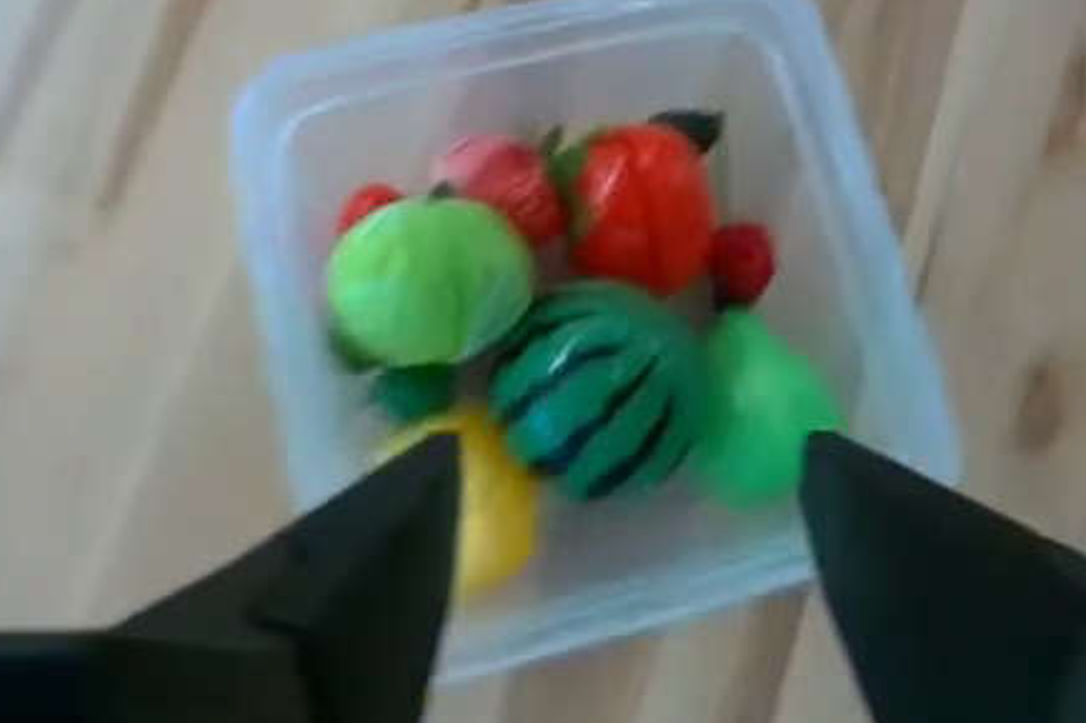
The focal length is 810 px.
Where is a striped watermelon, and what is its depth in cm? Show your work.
Location: (594, 376)
Opposite edges: (540, 473), (668, 303)
Apparent span = sqrt((668 - 540)^2 + (473 - 303)^2) = 213 px
True span ≈ 5.9 cm
Depth = focal length * true span / apparent span = 810 * 5.9 / 213 = 22.4 cm
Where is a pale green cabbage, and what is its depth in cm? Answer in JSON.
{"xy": [429, 283], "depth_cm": 20.5}
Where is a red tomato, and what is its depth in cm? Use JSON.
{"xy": [639, 206], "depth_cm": 23.6}
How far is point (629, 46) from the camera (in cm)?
23.3
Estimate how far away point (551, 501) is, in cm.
27.1
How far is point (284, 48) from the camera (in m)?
0.290
